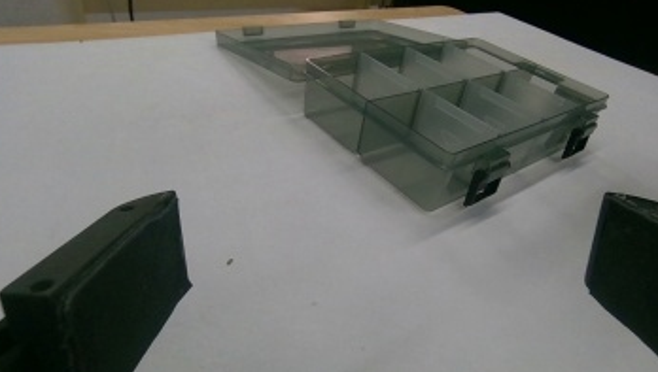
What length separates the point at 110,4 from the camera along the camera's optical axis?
1.37 metres

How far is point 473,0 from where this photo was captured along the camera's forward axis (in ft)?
4.72

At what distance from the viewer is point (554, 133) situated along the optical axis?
0.884 feet

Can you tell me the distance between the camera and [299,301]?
176 mm

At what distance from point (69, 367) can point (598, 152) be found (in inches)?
14.82

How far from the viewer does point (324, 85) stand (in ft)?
0.88

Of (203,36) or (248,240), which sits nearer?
(248,240)

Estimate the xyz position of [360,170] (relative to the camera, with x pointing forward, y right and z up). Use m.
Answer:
(0.257, 0.020, 0.009)

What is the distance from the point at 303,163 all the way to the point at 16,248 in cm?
14.8

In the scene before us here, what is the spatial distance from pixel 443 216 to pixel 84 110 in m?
0.24

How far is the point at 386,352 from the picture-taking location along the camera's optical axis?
16.2 centimetres

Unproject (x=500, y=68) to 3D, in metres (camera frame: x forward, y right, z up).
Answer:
(0.324, 0.136, 0.093)

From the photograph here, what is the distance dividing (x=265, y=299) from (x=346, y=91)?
13.7cm

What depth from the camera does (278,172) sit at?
24.6cm

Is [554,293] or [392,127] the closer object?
[554,293]

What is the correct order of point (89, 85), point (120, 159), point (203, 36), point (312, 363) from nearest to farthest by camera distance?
point (312, 363), point (120, 159), point (89, 85), point (203, 36)

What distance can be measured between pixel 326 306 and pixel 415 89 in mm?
162

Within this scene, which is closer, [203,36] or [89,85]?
[89,85]

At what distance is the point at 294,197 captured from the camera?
23.0 cm

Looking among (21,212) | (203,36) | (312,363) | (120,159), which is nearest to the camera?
(312,363)

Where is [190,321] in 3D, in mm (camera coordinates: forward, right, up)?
(162, -55, -54)

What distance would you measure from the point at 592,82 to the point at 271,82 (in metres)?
0.37

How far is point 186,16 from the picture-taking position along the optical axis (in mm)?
1557
